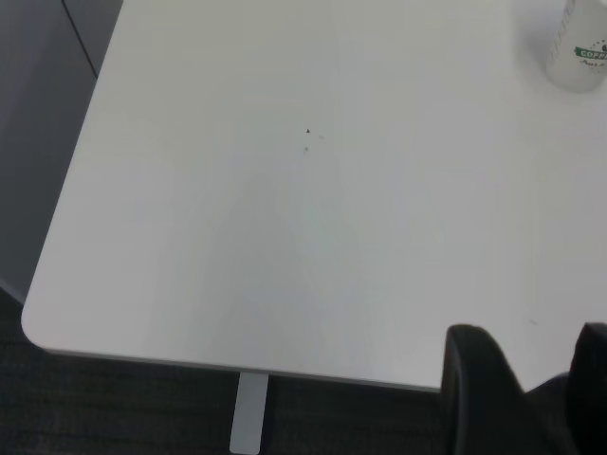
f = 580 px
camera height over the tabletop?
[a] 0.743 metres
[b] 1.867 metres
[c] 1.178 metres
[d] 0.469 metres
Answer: [d] 0.469 metres
